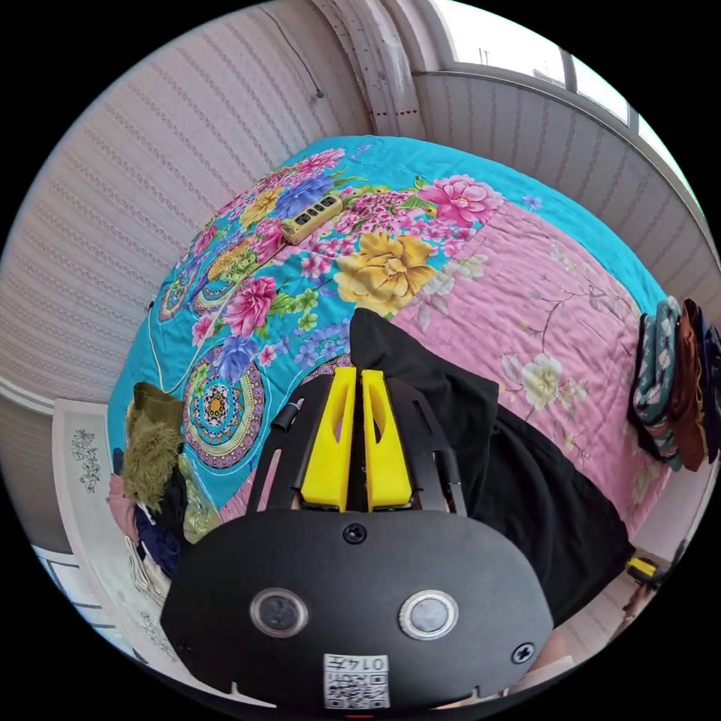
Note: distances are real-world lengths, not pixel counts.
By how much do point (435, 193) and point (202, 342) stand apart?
848mm

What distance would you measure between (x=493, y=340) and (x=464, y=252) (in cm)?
22.5

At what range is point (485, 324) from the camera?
1.176ft

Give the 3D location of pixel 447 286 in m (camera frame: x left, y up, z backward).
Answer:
(-0.177, 0.169, -0.400)

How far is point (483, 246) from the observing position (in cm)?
40.4

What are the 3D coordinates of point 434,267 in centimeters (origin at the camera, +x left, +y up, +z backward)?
(-15.8, 22.1, -42.0)

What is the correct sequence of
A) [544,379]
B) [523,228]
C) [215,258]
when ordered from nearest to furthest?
[544,379]
[523,228]
[215,258]

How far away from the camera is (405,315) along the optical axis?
0.405 metres

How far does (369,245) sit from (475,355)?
0.357m

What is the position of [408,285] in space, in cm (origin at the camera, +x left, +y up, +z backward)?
(-9.6, 17.6, -42.2)

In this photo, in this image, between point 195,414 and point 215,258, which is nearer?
point 195,414

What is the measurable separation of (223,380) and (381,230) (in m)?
0.569

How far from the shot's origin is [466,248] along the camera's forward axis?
1.359 feet

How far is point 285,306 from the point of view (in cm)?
49.1

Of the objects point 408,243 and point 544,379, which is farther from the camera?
point 408,243

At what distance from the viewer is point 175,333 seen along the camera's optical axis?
2.016 feet

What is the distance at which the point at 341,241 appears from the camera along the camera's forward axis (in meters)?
0.494

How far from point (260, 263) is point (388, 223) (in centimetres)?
40.2

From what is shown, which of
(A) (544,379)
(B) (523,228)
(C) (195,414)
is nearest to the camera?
(A) (544,379)

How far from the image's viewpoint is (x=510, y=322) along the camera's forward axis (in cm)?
34.4

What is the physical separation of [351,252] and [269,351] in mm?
311

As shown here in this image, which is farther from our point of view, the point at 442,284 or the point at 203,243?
the point at 203,243

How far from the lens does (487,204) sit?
430 mm
